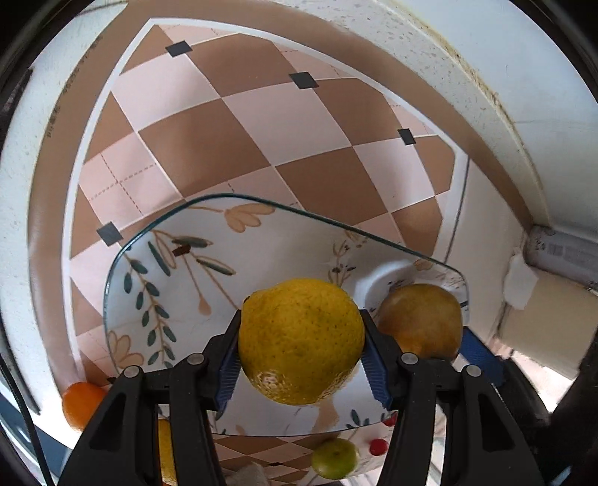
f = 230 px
Operator: Distance of pixel column 319, row 330 from the lens, in cm? Format: JSON
Robot: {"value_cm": 8.4}
Operator: Estimate the camera's range to pixel column 453, row 385. Use cm. Format: JSON
Robot: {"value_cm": 5.9}
Operator: Please report the distance between the lens and pixel column 194, row 165. Use cm. Format: JSON
Robot: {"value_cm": 10.1}
Operator: What's the depth of pixel column 402, row 160 in this frame, in cm? Format: JSON
Robot: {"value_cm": 13.9}
Operator: What distance separates pixel column 248, row 134 from the camera, in cm? Format: JSON
Robot: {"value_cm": 10.6}
Operator: Range to pixel column 415, row 368, in cm? Format: JSON
Robot: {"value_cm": 6.6}
Operator: Tell me if pixel column 182, row 194 is nearer to the camera than 5 cm. Format: JSON
Robot: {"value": false}
